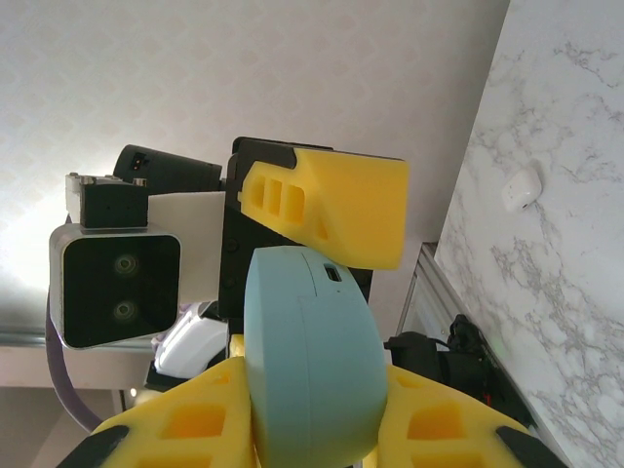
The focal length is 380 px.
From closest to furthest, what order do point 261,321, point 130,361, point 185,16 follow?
point 261,321 < point 185,16 < point 130,361

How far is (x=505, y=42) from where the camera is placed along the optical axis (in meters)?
0.553

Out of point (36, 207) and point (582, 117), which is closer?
point (582, 117)

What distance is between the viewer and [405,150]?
2.319 feet

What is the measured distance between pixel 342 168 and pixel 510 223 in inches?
19.34

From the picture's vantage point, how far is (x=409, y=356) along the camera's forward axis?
1.661 feet

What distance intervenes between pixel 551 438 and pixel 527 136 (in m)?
0.360

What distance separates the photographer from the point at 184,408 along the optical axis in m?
0.069

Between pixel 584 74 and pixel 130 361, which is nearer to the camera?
pixel 584 74

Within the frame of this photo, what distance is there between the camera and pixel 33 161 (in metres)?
0.649

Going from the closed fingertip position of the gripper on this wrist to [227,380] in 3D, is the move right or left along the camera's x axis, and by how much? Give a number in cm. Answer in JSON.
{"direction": "left", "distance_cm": 1.9}

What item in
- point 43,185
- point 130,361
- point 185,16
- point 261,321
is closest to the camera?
point 261,321

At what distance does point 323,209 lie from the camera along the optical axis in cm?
9.6

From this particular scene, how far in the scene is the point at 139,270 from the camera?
0.461ft

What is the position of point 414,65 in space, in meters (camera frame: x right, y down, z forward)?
(0.172, -0.285, 0.643)

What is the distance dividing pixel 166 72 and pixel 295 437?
660 mm

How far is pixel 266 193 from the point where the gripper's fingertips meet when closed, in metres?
0.057

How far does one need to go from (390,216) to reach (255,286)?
3.8cm

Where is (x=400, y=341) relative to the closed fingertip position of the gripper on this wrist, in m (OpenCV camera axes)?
(0.118, 0.113, 0.431)

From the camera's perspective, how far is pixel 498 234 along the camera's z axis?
0.539 m

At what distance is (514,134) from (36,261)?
0.864m

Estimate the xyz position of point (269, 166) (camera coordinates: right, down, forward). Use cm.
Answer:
(-1.3, -2.1, 11.7)

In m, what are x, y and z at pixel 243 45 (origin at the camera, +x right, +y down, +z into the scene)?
(-0.112, -0.300, 0.603)

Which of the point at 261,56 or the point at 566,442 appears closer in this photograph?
the point at 566,442

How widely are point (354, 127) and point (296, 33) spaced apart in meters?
0.179

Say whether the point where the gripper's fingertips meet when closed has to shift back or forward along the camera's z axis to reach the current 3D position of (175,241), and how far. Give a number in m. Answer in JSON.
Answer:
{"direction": "forward", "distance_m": 0.053}

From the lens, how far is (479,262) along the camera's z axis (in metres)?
0.586
